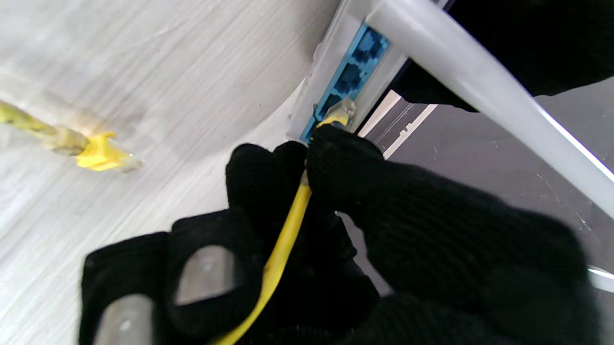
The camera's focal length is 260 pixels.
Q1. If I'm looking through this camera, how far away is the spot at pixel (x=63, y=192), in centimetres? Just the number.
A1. 11.2

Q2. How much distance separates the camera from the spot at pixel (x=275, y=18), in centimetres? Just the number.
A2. 14.7

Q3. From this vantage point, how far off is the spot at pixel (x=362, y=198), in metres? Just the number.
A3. 0.068

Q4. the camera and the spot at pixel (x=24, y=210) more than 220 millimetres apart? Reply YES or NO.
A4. NO

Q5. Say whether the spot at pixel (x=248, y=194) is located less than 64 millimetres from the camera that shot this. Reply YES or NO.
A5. NO

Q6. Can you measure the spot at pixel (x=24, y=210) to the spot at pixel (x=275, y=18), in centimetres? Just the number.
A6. 14.7

